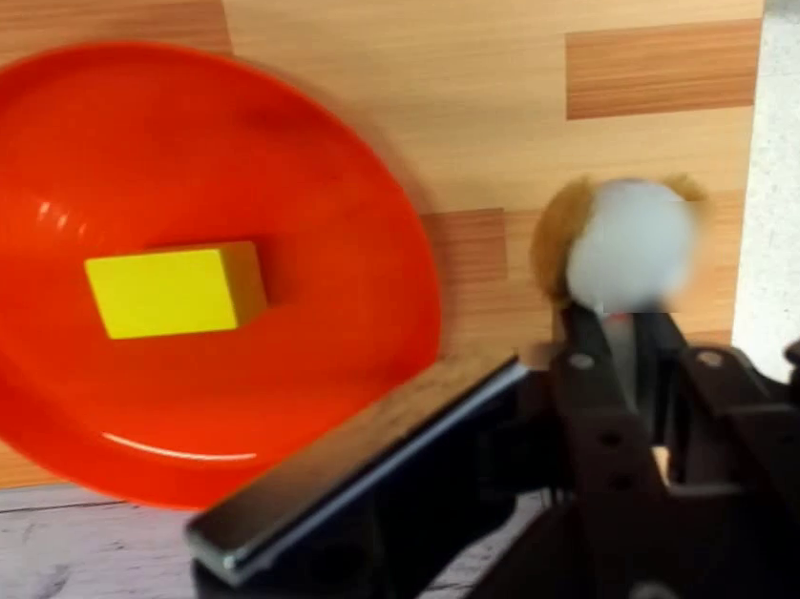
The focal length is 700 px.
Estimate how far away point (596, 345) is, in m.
0.132
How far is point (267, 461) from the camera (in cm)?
28.6
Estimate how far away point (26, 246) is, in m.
0.253
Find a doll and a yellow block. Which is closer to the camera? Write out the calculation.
Doll: at (632, 240), depth ≈ 15.8 cm
Yellow block: at (162, 293), depth ≈ 22.0 cm
Compare the depths: 15.8 < 22.0
Closer: doll
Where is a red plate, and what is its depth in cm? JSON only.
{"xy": [343, 188], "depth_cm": 24.9}
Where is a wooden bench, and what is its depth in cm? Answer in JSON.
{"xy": [456, 113], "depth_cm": 24.5}
